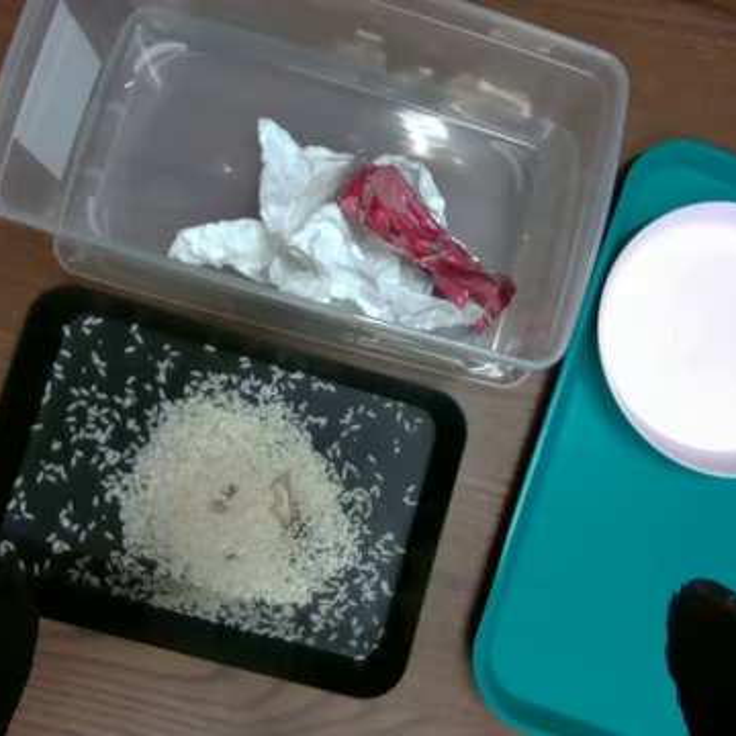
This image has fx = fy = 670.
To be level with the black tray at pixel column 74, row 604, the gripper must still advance 231 mm.
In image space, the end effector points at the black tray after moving down.
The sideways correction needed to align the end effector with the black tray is 173 mm left.
